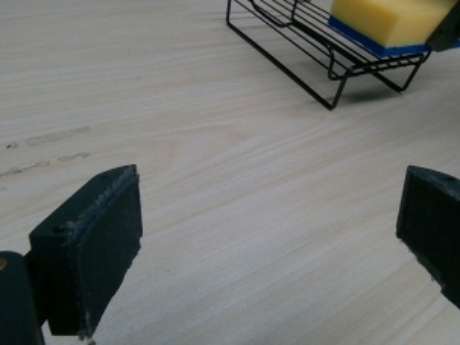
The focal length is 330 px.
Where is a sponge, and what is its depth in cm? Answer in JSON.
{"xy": [387, 14], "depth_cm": 23.2}
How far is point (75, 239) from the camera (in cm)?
6.3
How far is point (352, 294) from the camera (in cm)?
17.6
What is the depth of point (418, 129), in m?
0.303
